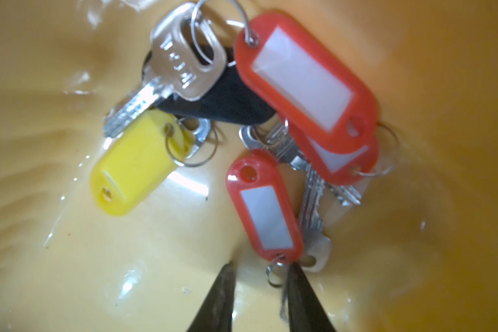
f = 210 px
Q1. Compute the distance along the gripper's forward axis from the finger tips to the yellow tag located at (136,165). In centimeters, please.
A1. Approximately 0.7 cm

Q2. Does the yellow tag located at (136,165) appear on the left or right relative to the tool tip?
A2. Left

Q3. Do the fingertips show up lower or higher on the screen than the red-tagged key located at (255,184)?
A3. Lower

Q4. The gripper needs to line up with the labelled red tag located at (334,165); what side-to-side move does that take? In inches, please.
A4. Right by 1.0 in

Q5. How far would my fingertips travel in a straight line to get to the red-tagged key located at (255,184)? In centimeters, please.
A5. Approximately 4.1 cm

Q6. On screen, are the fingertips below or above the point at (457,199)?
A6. Below

